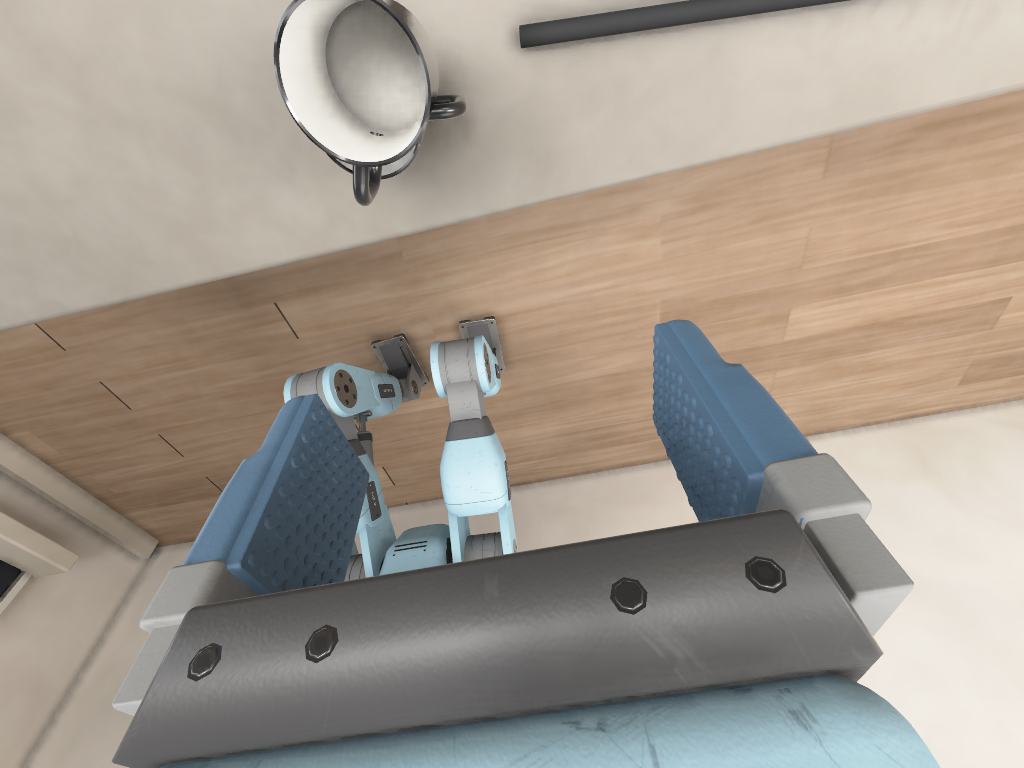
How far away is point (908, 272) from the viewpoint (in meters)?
1.399

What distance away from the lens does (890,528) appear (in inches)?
61.29

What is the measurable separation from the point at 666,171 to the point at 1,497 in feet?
8.326

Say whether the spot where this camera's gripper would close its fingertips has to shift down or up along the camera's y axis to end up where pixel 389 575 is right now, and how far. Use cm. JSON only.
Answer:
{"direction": "down", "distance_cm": 2.2}

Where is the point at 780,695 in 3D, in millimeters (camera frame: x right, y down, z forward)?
(29, 34, 47)

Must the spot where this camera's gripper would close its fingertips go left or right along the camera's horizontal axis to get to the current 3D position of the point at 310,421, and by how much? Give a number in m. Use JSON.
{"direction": "left", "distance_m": 0.049}

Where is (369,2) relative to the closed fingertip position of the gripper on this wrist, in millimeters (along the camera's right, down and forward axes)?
(-92, -267, 163)

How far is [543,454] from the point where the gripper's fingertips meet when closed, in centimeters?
180.1

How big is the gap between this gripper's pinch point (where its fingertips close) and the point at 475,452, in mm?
786

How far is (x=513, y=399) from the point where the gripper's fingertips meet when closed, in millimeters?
1548

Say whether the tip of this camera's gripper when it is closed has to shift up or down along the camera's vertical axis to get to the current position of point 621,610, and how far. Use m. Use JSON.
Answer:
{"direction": "down", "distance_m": 0.022}

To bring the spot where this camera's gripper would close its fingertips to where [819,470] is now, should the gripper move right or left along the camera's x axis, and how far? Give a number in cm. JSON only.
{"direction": "right", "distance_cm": 5.6}

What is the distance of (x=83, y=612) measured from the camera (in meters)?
1.858

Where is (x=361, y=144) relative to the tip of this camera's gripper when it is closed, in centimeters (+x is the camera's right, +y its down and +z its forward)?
(-10.1, -17.6, 17.4)

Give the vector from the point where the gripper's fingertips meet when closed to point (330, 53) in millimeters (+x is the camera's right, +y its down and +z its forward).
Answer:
(-125, -245, 179)

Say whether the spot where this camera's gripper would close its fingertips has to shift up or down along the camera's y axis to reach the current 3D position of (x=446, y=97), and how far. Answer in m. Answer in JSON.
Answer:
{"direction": "up", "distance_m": 0.265}

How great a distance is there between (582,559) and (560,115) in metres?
0.468

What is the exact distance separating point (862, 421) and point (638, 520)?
42.07 inches

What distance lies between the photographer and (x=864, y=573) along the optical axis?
6.0 centimetres

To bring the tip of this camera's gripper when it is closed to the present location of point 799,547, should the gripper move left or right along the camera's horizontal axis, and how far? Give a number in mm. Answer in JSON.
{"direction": "right", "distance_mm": 43}
